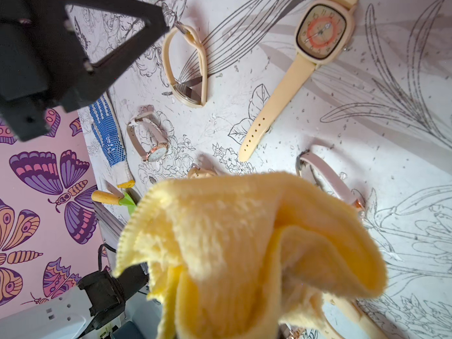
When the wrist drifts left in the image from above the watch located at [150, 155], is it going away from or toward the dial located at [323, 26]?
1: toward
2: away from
2: away from
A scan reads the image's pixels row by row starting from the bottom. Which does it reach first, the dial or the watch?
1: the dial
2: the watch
2: the watch
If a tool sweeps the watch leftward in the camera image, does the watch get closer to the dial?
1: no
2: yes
1: no
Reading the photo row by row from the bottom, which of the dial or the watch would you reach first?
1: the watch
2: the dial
1: the watch
